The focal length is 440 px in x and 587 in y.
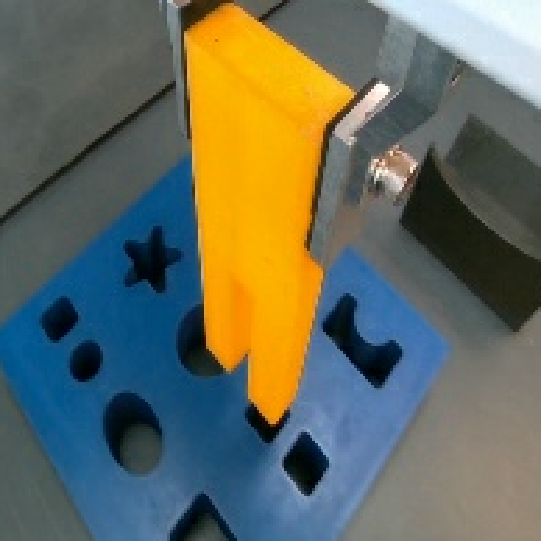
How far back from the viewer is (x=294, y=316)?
16.5 cm

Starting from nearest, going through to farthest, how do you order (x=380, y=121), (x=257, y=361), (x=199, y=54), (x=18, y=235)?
(x=380, y=121) < (x=199, y=54) < (x=257, y=361) < (x=18, y=235)

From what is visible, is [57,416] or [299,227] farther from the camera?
[57,416]

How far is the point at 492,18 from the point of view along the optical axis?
0.067 m

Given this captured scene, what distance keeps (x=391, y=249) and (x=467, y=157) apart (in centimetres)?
11.0

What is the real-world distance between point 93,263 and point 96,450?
10.3 centimetres

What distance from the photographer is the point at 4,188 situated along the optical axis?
372 mm

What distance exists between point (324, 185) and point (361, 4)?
49.4cm

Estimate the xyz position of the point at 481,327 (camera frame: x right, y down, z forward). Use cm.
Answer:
(17.3, 3.5, 37.4)

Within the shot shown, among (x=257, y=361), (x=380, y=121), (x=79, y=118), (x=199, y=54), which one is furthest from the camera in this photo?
(x=79, y=118)

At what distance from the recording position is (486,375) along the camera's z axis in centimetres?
35.7

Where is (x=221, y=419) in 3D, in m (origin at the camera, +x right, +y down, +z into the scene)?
(-0.031, 0.070, 0.275)

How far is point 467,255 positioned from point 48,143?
14.90 inches

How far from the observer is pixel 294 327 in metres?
0.171

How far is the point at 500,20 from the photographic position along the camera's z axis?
6.7 centimetres

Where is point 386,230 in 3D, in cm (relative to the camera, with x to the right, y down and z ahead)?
(10.5, -2.8, 40.8)

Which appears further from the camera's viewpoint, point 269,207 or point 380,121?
point 269,207

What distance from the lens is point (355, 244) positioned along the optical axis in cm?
39.8

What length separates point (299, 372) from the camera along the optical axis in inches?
8.45

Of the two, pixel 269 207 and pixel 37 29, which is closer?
pixel 269 207

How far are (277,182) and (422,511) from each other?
252 millimetres

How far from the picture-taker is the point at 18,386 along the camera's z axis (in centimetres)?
27.0
